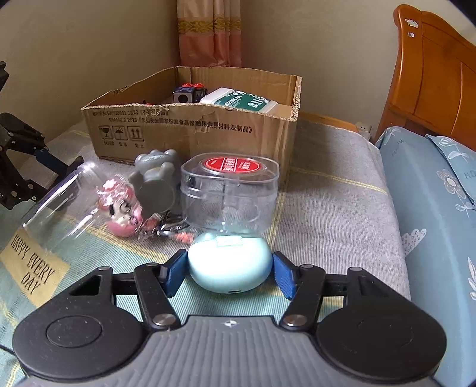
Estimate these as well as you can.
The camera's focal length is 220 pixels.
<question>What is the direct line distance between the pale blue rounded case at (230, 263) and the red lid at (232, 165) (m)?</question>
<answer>Around 0.064 metres.</answer>
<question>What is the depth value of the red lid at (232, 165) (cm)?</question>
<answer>It's about 14.6 centimetres away.</answer>
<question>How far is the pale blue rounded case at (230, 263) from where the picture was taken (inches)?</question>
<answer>Roughly 4.8 inches from the viewpoint.</answer>
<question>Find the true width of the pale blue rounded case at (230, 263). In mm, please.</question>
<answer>The pale blue rounded case at (230, 263): about 49 millimetres.</answer>
